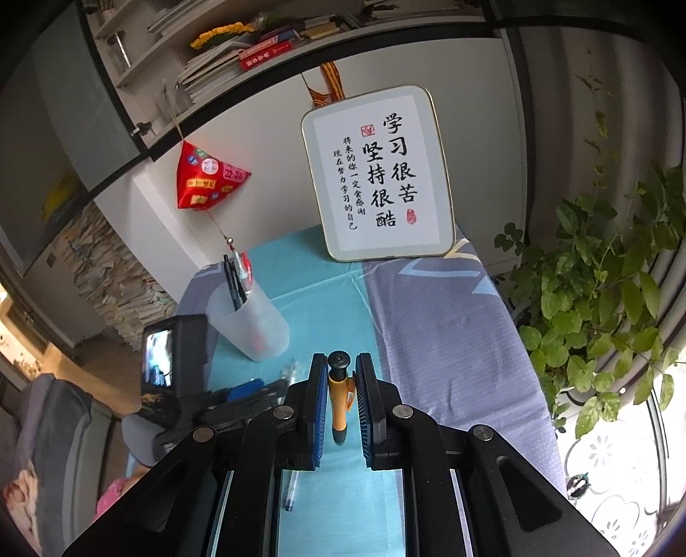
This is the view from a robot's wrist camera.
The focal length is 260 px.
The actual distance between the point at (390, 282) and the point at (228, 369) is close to 25.6 cm.
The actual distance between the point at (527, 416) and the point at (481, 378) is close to 6.1 cm.
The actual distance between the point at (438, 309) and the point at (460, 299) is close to 2.9 cm.
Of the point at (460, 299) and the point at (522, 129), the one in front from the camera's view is the point at (460, 299).
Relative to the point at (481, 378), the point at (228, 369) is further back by 12.2 cm.
